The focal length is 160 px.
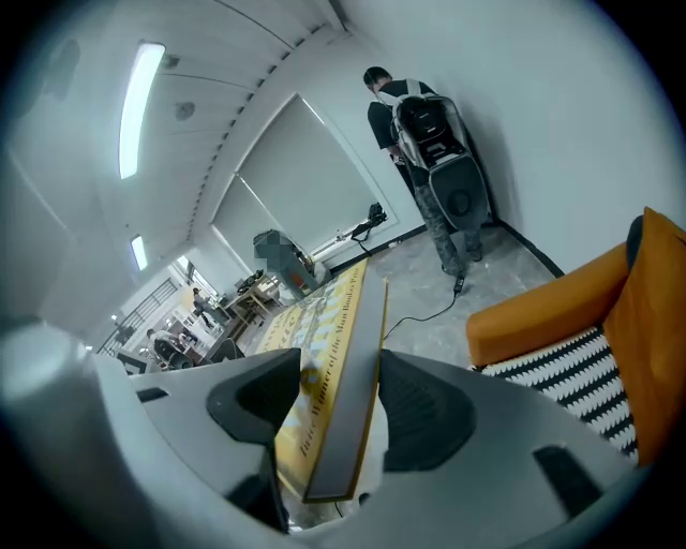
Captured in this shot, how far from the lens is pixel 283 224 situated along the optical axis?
109.84 inches

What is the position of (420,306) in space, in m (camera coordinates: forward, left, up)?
(1.174, -0.611, -0.252)

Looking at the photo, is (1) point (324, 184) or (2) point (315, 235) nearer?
(1) point (324, 184)

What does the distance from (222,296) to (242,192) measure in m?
3.51

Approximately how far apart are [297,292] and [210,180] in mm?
2900

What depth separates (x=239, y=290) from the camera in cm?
293.0

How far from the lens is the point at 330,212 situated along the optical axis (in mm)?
2401

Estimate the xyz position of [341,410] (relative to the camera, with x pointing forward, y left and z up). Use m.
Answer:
(0.069, 0.000, -0.070)

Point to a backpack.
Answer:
(422, 134)

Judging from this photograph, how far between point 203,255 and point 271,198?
3.23 metres

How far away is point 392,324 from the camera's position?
3.984 ft

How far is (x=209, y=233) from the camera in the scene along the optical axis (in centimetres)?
331.5

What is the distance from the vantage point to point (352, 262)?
263.5cm

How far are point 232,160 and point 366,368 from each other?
3425 millimetres

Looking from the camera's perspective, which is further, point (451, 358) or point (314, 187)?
point (314, 187)

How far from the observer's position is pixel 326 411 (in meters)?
0.07

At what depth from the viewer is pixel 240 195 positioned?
2.65m

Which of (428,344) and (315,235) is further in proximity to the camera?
(315,235)

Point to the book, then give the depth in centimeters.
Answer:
(327, 397), 7.3 centimeters
